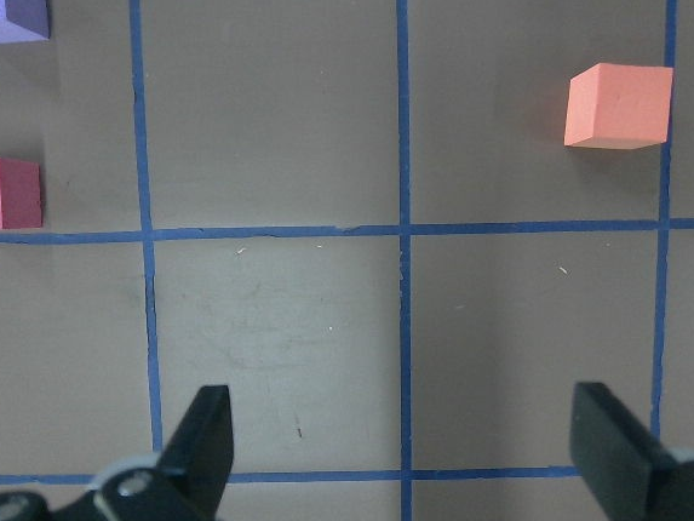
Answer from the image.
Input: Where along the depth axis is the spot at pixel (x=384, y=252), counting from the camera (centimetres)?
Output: 52.9 cm
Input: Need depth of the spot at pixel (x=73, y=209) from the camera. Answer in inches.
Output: 20.9 in
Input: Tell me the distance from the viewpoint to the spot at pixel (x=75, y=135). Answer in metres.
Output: 0.525 m
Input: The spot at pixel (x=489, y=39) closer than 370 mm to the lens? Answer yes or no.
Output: No
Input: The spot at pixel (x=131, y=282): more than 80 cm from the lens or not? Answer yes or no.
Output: No
